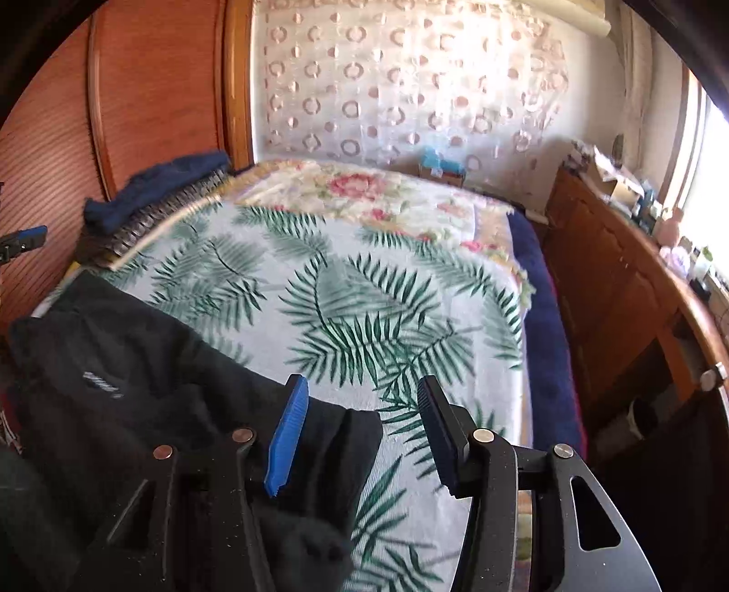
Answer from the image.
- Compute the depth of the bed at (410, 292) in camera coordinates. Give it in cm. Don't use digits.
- twenty-seven centimetres
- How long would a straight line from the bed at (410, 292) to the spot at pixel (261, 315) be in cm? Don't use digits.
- fourteen centimetres
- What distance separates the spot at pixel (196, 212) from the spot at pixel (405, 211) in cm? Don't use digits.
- eighty centimetres
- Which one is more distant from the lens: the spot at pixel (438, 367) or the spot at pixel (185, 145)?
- the spot at pixel (185, 145)
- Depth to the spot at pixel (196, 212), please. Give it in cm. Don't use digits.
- thirty-eight centimetres
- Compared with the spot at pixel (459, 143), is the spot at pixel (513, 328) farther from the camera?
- no
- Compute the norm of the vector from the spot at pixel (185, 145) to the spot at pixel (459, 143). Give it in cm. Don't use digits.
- one hundred sixty-seven centimetres
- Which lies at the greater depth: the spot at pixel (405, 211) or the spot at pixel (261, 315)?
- the spot at pixel (405, 211)
